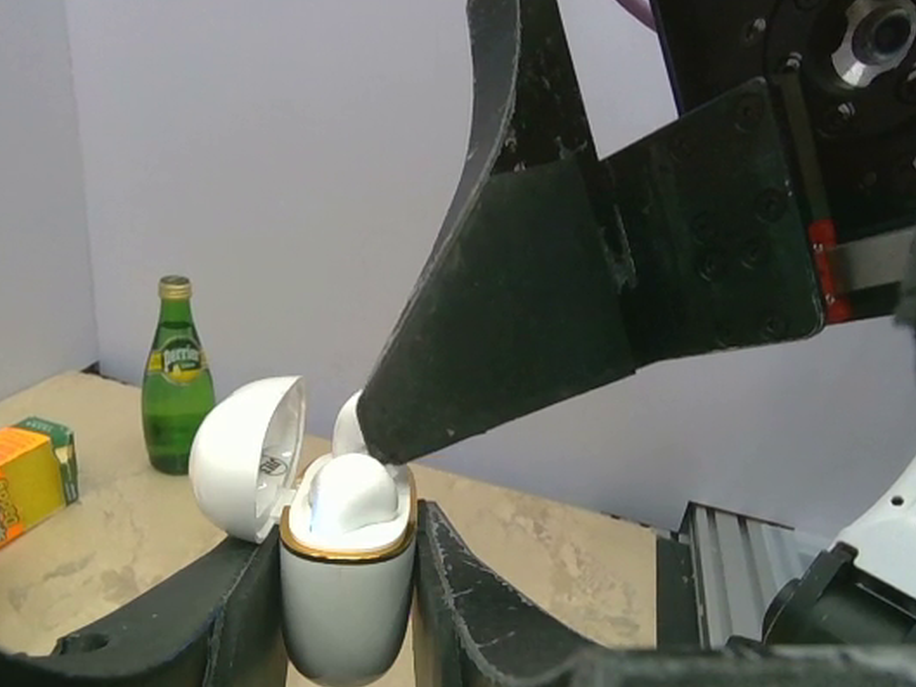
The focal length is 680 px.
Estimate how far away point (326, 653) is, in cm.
10.5
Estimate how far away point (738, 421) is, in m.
0.634
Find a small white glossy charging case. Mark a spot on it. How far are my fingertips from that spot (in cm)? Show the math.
Where the fingertips would meet: at (352, 520), depth ≈ 14.8 cm
Small white glossy charging case: at (350, 580), depth ≈ 10.0 cm
Forward = object depth - fingertip depth = 10.0 - 14.8 = -4.8 cm
Right of the fingertips ≈ 0.2 cm
Down from the fingertips ≈ 0.1 cm
Distance = √(forward² + right² + down²) = √((-4.8)² + 0.2² + 0.1²) = 4.8 cm
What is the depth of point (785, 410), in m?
0.616
